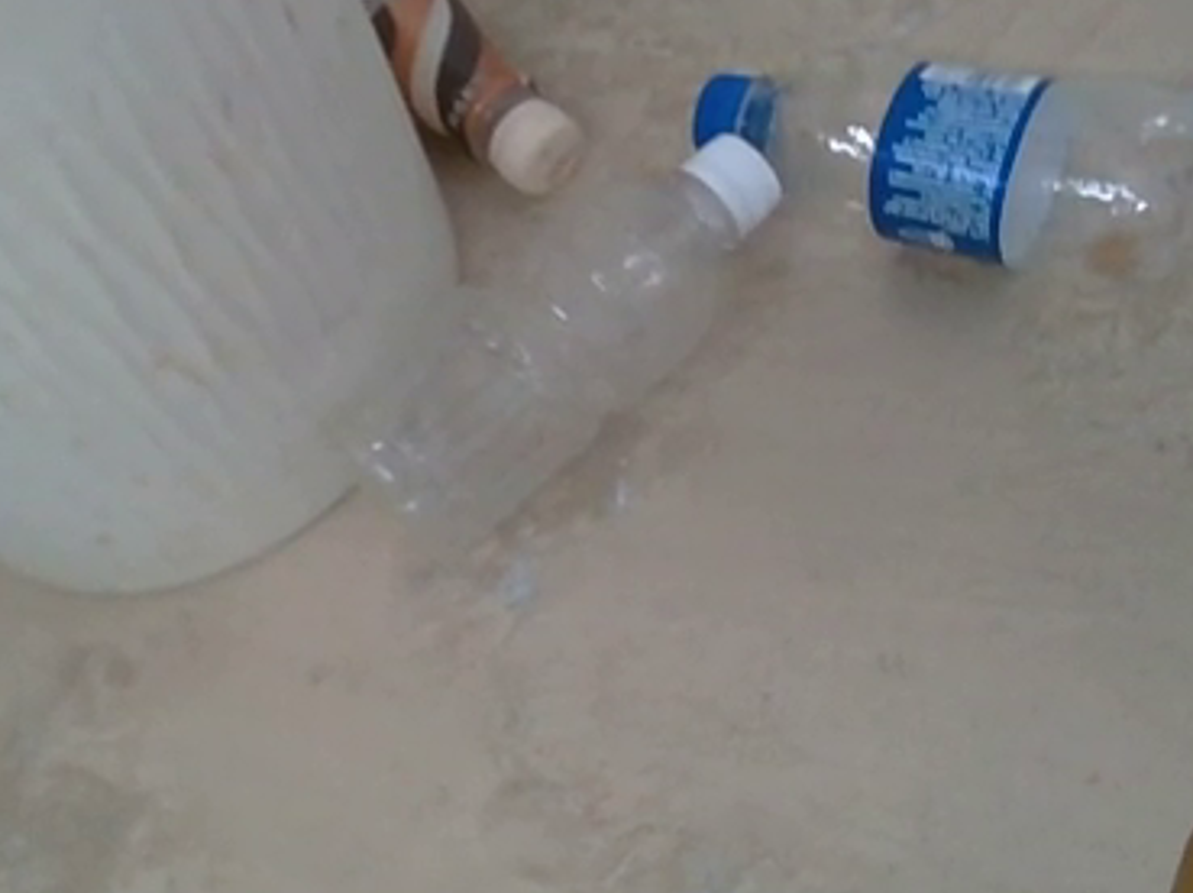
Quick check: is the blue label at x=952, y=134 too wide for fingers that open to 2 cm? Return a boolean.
True

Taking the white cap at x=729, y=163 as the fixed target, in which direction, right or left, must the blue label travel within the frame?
left

